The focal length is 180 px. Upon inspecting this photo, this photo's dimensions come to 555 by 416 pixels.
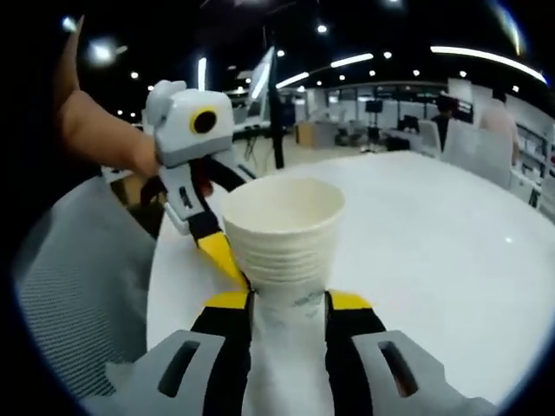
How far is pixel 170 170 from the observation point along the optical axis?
0.146m

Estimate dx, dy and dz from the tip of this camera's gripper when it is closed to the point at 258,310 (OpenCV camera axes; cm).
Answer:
(-3.8, 4.1, 3.1)

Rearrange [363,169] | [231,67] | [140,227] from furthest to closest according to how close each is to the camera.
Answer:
[231,67] → [363,169] → [140,227]

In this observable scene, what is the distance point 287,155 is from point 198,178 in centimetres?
444.2

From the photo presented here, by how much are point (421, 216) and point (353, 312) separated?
30.5cm

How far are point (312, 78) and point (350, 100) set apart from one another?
1425 millimetres

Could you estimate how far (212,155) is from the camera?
0.570 ft

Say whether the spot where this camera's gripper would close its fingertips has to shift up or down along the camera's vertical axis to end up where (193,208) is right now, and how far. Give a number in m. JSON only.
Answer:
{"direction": "up", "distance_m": 0.058}

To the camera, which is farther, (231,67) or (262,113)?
(231,67)

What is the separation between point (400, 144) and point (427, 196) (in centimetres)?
418.3

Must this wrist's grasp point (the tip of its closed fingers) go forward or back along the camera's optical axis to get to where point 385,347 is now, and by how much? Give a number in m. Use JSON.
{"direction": "back", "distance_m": 0.076}

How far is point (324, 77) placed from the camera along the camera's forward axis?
4.547 meters

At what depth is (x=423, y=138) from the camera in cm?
153.8

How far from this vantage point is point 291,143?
578.8 cm

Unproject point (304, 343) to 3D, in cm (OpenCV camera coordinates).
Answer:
(1.6, 11.2, 12.6)

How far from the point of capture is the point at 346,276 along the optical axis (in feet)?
0.622

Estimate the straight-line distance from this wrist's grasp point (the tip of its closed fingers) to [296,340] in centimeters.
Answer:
5.5

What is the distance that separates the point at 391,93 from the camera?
150.95 inches

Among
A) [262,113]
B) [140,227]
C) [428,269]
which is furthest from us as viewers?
[262,113]

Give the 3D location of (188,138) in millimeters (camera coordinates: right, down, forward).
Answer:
(-85, -63, 135)

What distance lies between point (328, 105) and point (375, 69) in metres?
1.960

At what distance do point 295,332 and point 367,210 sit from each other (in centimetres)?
25.5

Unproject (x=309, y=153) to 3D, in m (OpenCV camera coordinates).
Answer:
(0.578, -1.446, 4.479)

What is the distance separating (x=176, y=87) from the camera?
0.393 feet

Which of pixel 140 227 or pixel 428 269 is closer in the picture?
pixel 428 269

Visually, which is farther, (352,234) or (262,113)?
(262,113)

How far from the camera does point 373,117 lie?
4446 mm
